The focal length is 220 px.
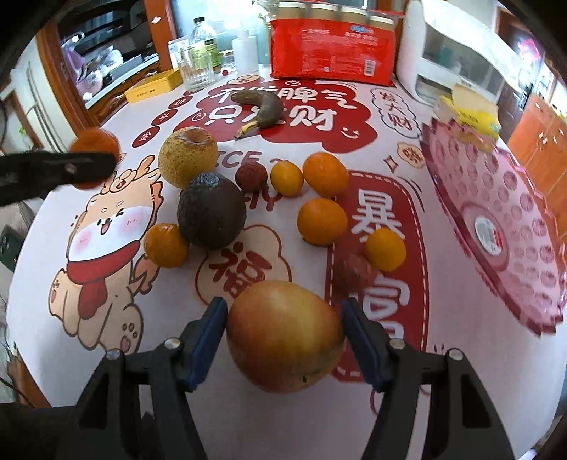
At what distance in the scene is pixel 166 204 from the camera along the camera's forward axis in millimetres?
213

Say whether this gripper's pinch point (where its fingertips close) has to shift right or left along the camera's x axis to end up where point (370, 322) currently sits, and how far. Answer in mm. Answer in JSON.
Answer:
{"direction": "right", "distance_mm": 38}

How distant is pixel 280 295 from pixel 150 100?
634 mm

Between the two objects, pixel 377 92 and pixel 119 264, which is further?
pixel 377 92

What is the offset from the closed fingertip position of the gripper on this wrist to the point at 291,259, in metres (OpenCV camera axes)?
(0.004, -0.023, 0.048)

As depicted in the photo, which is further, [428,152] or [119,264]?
[119,264]

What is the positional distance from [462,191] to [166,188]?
14.55 inches

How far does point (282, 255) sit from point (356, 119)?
0.844 ft

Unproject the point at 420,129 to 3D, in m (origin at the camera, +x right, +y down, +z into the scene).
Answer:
(0.237, -0.199, 0.282)

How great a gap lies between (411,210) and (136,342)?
29.6 centimetres

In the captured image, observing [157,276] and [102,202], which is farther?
[102,202]

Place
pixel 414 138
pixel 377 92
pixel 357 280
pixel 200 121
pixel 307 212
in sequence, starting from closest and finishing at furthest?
pixel 357 280
pixel 307 212
pixel 414 138
pixel 200 121
pixel 377 92

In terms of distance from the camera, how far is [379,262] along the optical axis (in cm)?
15.5

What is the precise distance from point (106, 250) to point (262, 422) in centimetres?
23.7

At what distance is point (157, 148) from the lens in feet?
0.892

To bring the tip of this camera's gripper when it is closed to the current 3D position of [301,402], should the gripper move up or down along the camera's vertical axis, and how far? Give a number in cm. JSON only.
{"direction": "down", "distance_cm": 7.7}

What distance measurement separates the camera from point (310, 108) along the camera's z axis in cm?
30.3

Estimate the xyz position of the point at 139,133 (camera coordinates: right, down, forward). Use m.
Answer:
(-0.282, -0.214, 0.310)

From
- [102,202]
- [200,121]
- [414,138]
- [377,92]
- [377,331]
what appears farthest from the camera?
[377,92]

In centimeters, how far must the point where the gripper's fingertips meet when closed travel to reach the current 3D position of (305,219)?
6.8

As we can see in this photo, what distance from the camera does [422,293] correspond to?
15.7 cm

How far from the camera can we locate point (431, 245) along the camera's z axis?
0.179 meters

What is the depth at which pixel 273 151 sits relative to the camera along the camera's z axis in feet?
0.807

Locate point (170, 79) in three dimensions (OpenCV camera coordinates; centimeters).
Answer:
(-30.6, -44.3, 39.4)

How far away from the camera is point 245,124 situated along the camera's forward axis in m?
0.257

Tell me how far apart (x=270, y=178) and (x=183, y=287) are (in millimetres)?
128

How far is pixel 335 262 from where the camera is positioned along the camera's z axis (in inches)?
6.90
